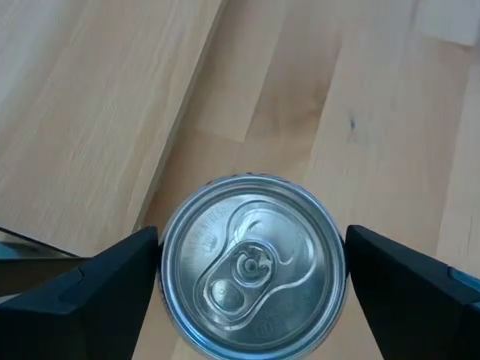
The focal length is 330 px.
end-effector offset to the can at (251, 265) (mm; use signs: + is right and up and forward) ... 0, -1, -14
